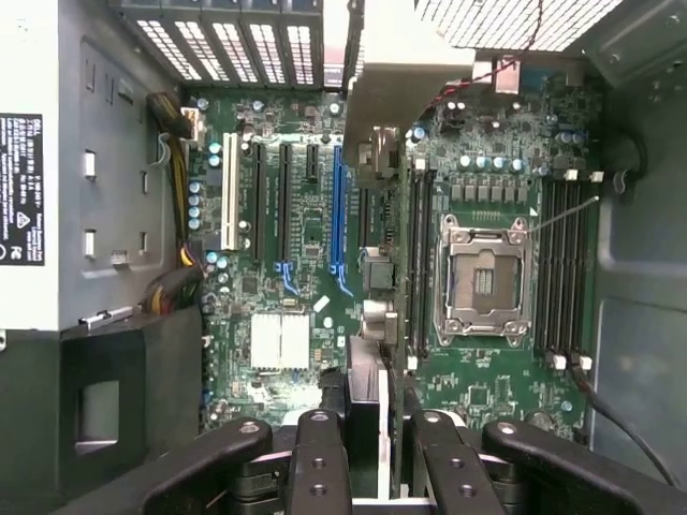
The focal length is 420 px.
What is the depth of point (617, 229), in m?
0.32
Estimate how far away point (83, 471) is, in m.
0.19
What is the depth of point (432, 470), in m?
0.08
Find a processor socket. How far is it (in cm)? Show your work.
Position in the image: (483, 267)
Opposite edges: (481, 335), (484, 229)
Span in the image = sqrt((484 - 481)^2 + (335 - 229)^2) = 106 px
Actual span ≈ 8.3 cm
Depth = focal length * actual span / span in the image = 420 * 8.3 / 106 = 32.9 cm
